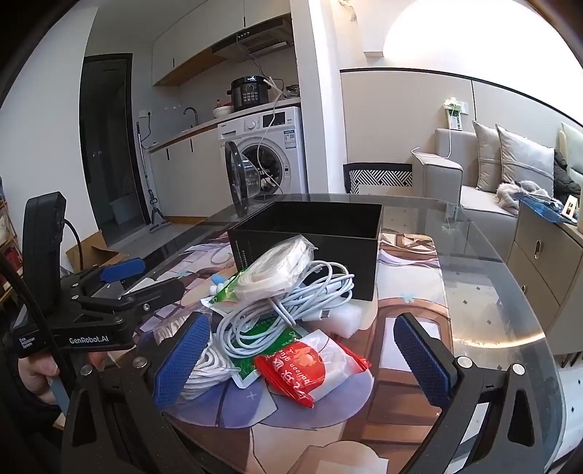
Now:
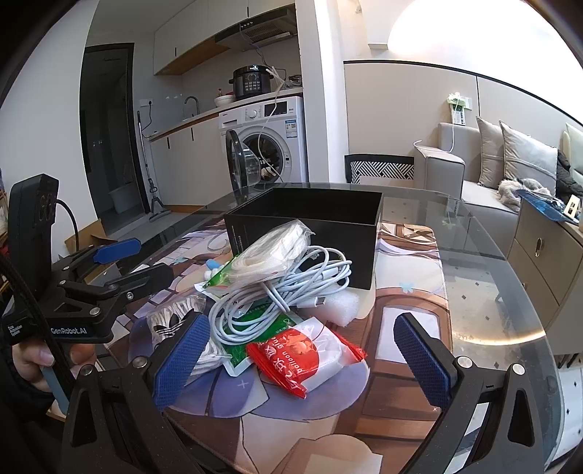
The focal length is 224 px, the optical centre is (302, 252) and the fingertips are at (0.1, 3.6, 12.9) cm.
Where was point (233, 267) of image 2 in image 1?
[239, 282]
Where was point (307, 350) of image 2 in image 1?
[313, 361]
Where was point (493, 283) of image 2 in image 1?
[492, 287]
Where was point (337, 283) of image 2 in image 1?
[340, 296]
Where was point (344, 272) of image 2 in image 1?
[347, 286]
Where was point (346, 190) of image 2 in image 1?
[346, 203]
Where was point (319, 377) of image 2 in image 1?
[326, 387]
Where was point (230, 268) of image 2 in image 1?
[237, 284]
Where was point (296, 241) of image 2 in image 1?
[300, 257]
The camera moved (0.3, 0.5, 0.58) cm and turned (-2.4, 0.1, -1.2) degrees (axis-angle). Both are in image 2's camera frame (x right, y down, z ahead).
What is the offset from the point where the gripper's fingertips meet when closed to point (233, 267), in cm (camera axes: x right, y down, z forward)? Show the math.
Match in image 1: (239, 282)
Lens distortion: small
With the camera's turn undone = (239, 282) rotated by (2.4, -0.1, 1.2) degrees = (238, 271)
Shift in x = 238 - 233 = 5 px, too small to triangulate
Depth: about 17.3 cm
Right of the camera: about -5.5 cm
Down from the camera: about 1.1 cm
Offset = (right, down, depth) - fingertips = (-5.5, 1.1, 17.3) - (0.1, 3.6, 12.9) = (-5.6, -2.5, 4.4) cm
If I closed now, would that point be between the fingertips? no
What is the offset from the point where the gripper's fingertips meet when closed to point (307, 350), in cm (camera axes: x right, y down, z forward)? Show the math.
Match in image 1: (313, 361)
Lens distortion: small
With the camera's turn undone = (313, 361) rotated by (2.4, -0.1, 1.2) degrees = (310, 350)
Shift in x = 310 - 307 = 3 px, too small to triangulate
Depth: about 14.7 cm
Right of the camera: about 0.4 cm
Down from the camera: about 6.8 cm
Offset = (right, down, depth) - fingertips = (0.4, 6.8, 14.7) - (0.1, 3.6, 12.9) = (0.3, 3.2, 1.8) cm
If I closed now, would that point be between the fingertips? no
